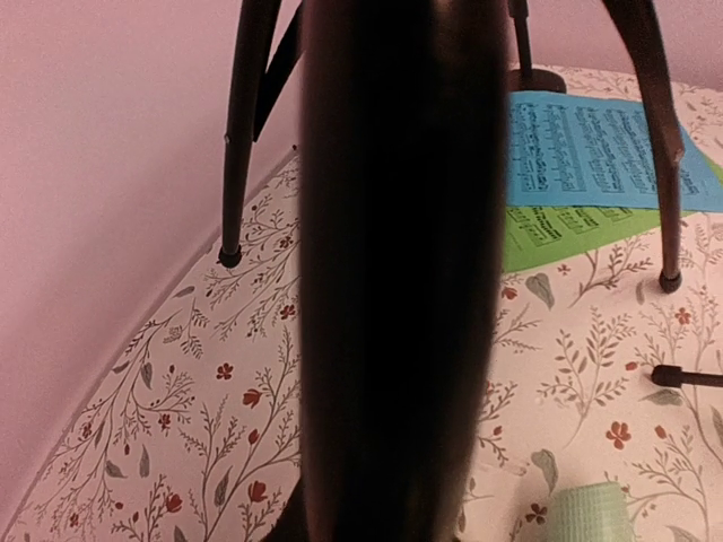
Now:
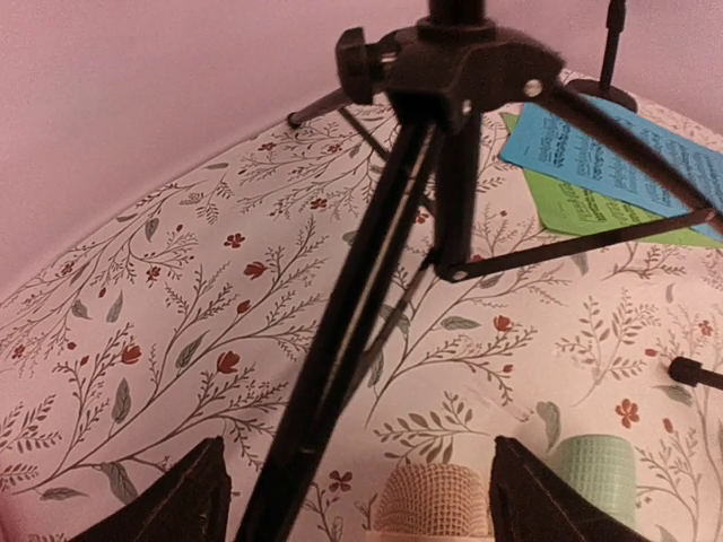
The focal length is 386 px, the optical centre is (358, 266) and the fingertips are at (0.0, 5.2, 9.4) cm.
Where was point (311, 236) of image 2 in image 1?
[290, 350]
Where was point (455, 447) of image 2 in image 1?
[467, 514]
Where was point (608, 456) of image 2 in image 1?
[595, 505]
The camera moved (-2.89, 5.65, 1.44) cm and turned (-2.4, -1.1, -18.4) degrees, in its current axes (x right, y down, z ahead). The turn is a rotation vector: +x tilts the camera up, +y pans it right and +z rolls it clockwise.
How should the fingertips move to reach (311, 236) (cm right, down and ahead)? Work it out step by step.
Match in image 1: (290, 350)
Lens distortion: small
With the camera's turn undone = (290, 350) rotated by (2.4, 1.1, 18.4) degrees = (278, 309)
Parallax in y = 309 - 236 = 73 px
Pixels from centre = 309 - 266 = 43 px
Depth = (focal length * move down - pixels from centre * move ahead) / parallax = (386 * 5.65 - 43 * 1.44) / 73 = (2180.9 - 61.92) / 73 = 2118.98 / 73 = 29.0 cm
Right of the camera = (x - centre x) * depth / focal length = (311 - 358) * 29.0 / 386 = -3.5 cm
Down from the camera = (y - centre y) * depth / focal length = (236 - 266) * 29.0 / 386 = -2.3 cm
From the fingertips = (right, down, depth) - fingertips = (-3.5, -2.3, 29.0) - (0.0, 5.2, 9.4) = (-3.5, -7.5, 19.6) cm
Would the fingertips close on that exact spot? no
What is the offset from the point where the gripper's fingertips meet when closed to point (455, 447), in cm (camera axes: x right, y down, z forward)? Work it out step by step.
Match in image 1: (467, 514)
Lens distortion: too large to triangulate
Depth by eye ≈ 17.2 cm
Right of the camera ≈ 4.8 cm
Down from the camera ≈ 9.0 cm
From the fingertips = (right, down, depth) - fingertips = (4.8, 9.0, 17.2) - (0.0, 5.2, 9.4) = (4.8, 3.8, 7.8) cm
Would the fingertips close on that exact spot? no
